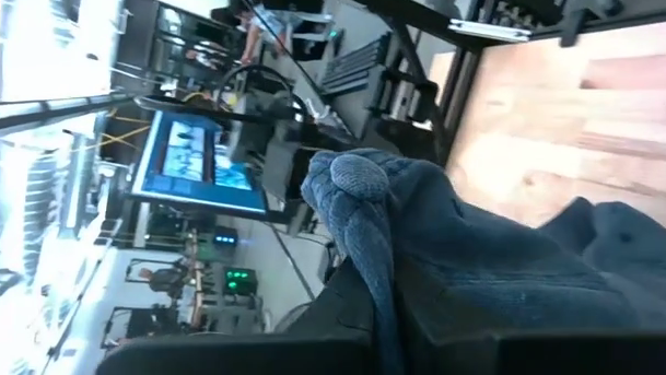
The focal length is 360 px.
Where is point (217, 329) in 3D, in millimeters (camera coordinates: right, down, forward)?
(-1527, 1874, 4629)

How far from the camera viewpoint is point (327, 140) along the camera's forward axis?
0.981 ft

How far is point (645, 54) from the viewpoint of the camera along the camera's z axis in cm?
48.9

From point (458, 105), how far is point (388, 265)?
79.5 cm

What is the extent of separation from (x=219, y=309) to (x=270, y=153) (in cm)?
500.6

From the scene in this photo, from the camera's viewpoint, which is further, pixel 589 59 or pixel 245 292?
pixel 245 292

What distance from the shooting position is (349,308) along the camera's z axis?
65 mm

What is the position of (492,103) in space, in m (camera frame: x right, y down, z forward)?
(0.330, -0.174, 0.727)

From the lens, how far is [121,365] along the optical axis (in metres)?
0.036

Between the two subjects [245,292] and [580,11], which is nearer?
[580,11]

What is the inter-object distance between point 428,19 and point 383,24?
386mm

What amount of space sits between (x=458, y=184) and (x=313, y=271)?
2871 mm

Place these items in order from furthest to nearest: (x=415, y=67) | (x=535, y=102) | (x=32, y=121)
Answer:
(x=32, y=121) > (x=415, y=67) > (x=535, y=102)

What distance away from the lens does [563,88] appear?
23.26 inches

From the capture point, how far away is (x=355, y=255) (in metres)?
0.089

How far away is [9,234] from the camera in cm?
380.7

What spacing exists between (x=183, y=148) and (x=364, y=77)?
71.1 centimetres

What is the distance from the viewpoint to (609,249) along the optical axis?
35.5 centimetres

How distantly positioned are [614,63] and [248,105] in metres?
0.547

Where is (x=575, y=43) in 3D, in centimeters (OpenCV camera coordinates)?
(40.6, -24.2, 58.6)

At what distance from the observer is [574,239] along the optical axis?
38.0 centimetres

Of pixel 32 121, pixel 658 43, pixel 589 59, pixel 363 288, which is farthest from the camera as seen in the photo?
pixel 32 121

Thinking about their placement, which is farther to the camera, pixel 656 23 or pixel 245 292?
pixel 245 292
